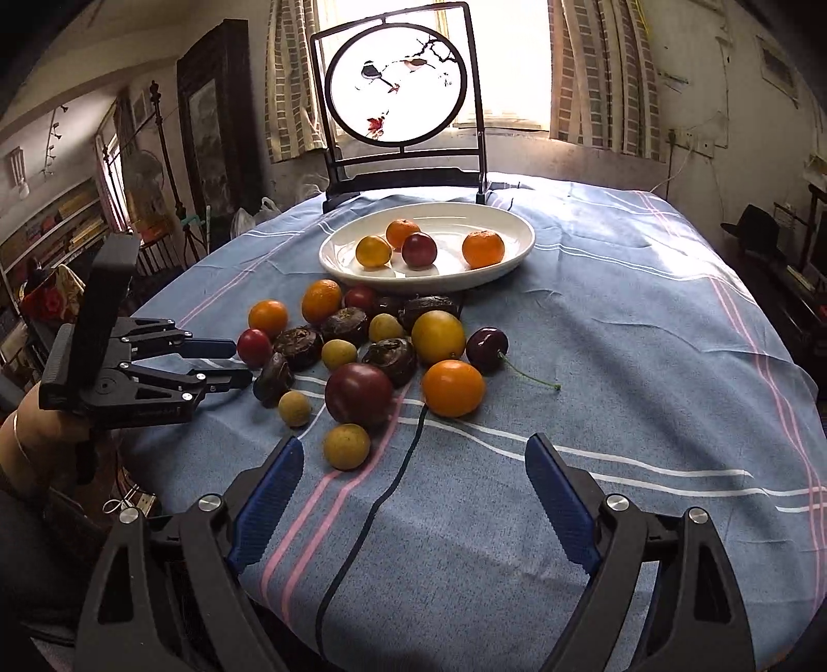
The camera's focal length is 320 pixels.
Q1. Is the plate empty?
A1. No, there are fruits on it.

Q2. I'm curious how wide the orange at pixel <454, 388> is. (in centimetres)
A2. 3.8

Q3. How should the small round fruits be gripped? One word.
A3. Gently

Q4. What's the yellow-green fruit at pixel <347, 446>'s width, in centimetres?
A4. 2.6

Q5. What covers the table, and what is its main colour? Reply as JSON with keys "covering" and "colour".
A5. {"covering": "cloth", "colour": "blue"}

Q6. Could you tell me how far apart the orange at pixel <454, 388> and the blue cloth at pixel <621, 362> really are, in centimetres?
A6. 12.7

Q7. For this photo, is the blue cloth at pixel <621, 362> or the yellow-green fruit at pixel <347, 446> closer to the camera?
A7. yellow-green fruit

